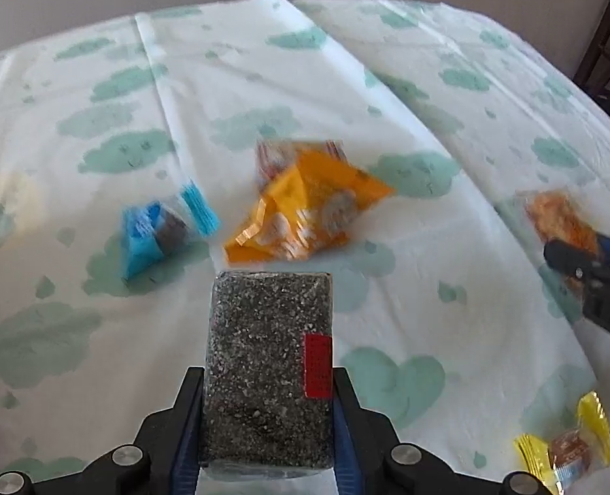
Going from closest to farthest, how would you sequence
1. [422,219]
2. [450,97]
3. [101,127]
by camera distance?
[422,219], [101,127], [450,97]

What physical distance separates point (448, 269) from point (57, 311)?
213mm

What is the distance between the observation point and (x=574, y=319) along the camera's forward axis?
21.3cm

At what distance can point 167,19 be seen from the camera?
15.63 inches

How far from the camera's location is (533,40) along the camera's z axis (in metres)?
1.489

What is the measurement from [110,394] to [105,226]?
9.9cm

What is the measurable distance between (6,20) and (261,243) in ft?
3.648

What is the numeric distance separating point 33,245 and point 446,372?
235 mm

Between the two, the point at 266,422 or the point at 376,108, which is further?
the point at 376,108

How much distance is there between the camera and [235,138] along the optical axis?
26.6cm

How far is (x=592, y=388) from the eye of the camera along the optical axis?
0.184 metres

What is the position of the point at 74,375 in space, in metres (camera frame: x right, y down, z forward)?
(-0.106, 0.058, 0.157)

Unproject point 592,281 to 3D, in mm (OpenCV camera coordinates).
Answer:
(153, 15, 173)

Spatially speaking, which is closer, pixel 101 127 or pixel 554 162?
pixel 101 127

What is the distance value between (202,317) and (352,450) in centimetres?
12.3

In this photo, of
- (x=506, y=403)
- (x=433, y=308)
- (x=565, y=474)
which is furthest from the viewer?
(x=433, y=308)

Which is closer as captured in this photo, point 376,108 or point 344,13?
point 376,108

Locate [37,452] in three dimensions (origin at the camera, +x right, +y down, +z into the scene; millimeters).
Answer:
(-116, 89, 131)

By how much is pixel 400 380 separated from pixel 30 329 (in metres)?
0.184

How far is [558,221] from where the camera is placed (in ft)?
0.780

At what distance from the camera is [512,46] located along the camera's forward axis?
0.482 meters

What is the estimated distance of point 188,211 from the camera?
22.2 cm

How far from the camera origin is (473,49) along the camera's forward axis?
0.445m
